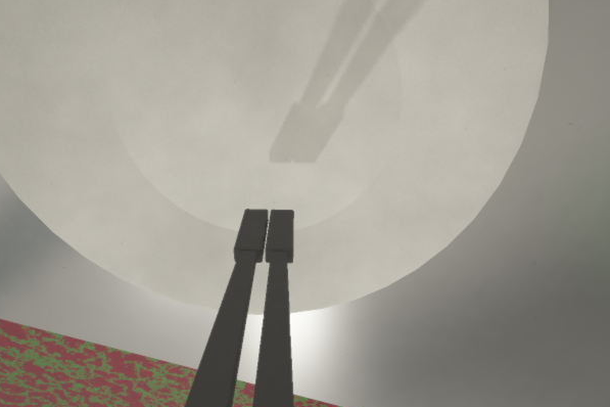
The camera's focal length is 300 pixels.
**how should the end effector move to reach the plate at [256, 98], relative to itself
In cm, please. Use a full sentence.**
The move that takes the tool tip to the plate at [256, 98], in its own frame, is 0.5 centimetres to the left, 4.7 centimetres up and 2.3 centimetres forward.

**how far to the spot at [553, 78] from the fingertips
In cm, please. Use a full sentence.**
The gap between the jaw tips and the spot at [553, 78] is about 14.3 centimetres.

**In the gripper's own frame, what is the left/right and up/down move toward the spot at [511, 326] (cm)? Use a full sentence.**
The planar move that aligns the end effector with the spot at [511, 326] is 17.1 centimetres to the right and 12.0 centimetres down.

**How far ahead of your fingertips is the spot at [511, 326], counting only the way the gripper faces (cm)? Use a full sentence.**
Looking down the gripper's axis, the fingertips are behind the spot at [511, 326] by 3.3 centimetres.

